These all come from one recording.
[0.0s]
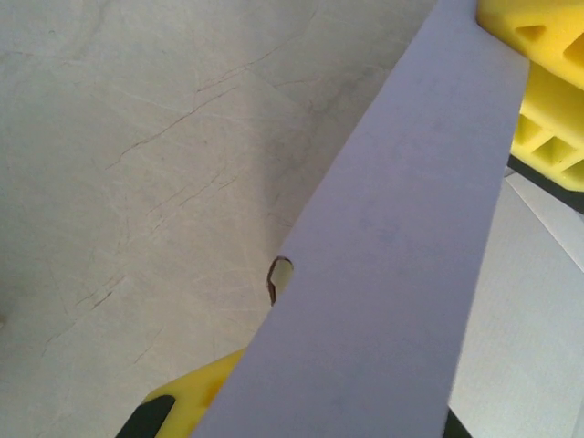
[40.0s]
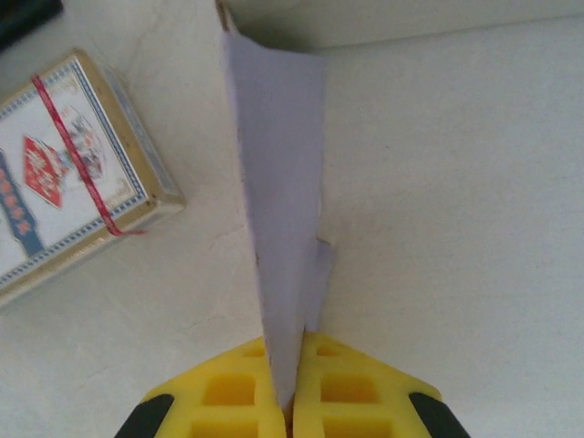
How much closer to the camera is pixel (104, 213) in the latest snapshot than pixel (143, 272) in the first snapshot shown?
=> 37mm
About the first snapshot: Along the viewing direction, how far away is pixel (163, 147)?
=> 160mm
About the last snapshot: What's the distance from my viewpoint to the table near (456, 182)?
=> 114mm
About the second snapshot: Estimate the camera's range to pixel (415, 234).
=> 116mm
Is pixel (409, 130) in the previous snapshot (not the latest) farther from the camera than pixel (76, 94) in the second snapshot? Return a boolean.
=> false
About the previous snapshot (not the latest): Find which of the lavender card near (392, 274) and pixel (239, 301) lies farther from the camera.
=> pixel (239, 301)
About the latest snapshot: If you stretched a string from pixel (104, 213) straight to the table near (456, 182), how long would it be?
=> 112mm
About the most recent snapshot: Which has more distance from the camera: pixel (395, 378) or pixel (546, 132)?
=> pixel (546, 132)
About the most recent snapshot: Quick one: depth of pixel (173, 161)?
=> 129mm
